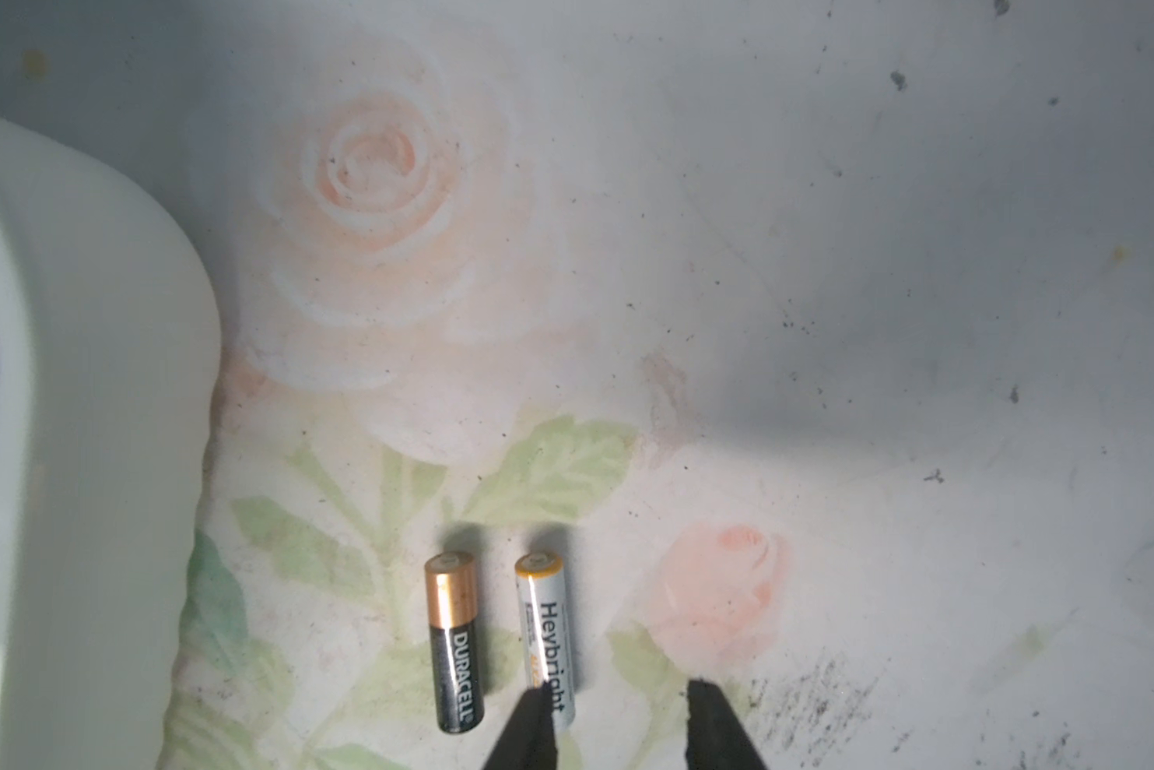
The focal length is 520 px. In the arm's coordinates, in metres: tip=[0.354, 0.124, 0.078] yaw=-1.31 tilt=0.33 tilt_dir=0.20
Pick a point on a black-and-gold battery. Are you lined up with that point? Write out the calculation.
Black-and-gold battery: pixel (453, 567)
Going straight down, the gripper lands at: (602, 549)
Gap right in the image ~ -0.042 m
Gap up in the image ~ 0.000 m
Image right, in the arm's axes = (cos(yaw), sin(yaw)) = (cos(-1.31), sin(-1.31)) = (0.258, -0.966)
Image up, in the arm's axes = (-sin(yaw), cos(yaw)) = (0.966, 0.258)
Move = gap right * image right + gap up * image up = -0.042 * (0.258, -0.966) + 0.000 * (0.966, 0.258) = (-0.011, 0.041) m
Target = tip + move = (0.354, 0.124) + (-0.011, 0.041) = (0.343, 0.165) m
Length of the move = sqrt((-0.011)**2 + 0.041**2) = 0.042 m
Lined up (within 0.02 m)? 0.042 >= 0.02, so no
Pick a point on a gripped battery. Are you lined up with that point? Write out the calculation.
Gripped battery: pixel (541, 567)
Going straight down, the gripper lands at: (602, 549)
Gap right in the image ~ -0.017 m
Gap up in the image ~ -0.001 m
Image right, in the arm's axes = (cos(yaw), sin(yaw)) = (cos(-1.31), sin(-1.31)) = (0.258, -0.966)
Image up, in the arm's axes = (-sin(yaw), cos(yaw)) = (0.966, 0.258)
Move = gap right * image right + gap up * image up = -0.017 * (0.258, -0.966) + (-0.001) * (0.966, 0.258) = (-0.005, 0.016) m
Target = tip + move = (0.354, 0.124) + (-0.005, 0.016) = (0.349, 0.140) m
Length of the move = sqrt((-0.005)**2 + 0.016**2) = 0.017 m
Lined up (within 0.02 m)? 0.017 < 0.02, so yes
